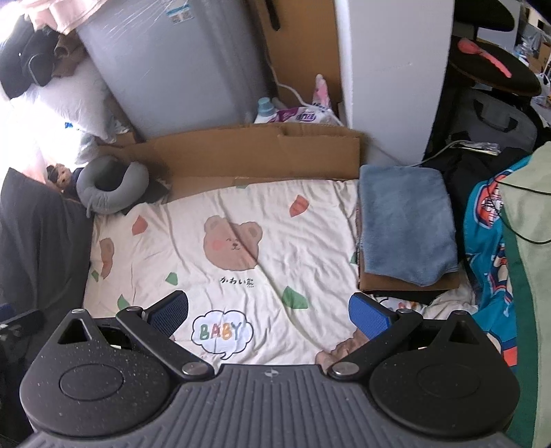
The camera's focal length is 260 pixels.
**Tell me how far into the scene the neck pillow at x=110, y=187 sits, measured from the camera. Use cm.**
84.3cm

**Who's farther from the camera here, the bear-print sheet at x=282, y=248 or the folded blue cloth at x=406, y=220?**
the bear-print sheet

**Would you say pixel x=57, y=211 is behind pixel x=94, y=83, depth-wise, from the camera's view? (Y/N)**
Y

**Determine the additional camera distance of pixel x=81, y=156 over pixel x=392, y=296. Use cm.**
13.1cm

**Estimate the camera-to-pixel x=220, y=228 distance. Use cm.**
80.5cm

